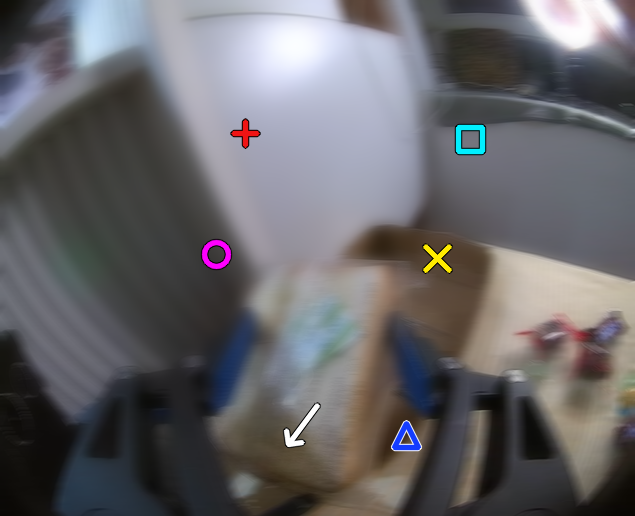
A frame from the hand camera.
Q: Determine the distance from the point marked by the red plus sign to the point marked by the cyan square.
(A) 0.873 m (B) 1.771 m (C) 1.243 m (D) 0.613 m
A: (D) 0.613 m
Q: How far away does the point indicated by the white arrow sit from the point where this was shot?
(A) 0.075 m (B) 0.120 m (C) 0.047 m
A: (A) 0.075 m
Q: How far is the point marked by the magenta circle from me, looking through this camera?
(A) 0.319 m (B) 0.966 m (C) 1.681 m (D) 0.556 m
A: (A) 0.319 m
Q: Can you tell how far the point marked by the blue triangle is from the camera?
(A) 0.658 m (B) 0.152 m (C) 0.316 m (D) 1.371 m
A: (B) 0.152 m
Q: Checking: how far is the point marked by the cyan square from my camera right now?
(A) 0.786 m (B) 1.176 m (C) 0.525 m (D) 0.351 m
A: (C) 0.525 m
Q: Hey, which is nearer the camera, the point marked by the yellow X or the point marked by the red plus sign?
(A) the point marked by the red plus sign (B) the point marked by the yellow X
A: (A) the point marked by the red plus sign
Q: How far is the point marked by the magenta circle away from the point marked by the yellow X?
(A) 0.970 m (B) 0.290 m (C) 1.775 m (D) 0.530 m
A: (B) 0.290 m
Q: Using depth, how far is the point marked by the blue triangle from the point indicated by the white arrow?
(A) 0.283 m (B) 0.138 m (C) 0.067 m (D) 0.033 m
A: (B) 0.138 m
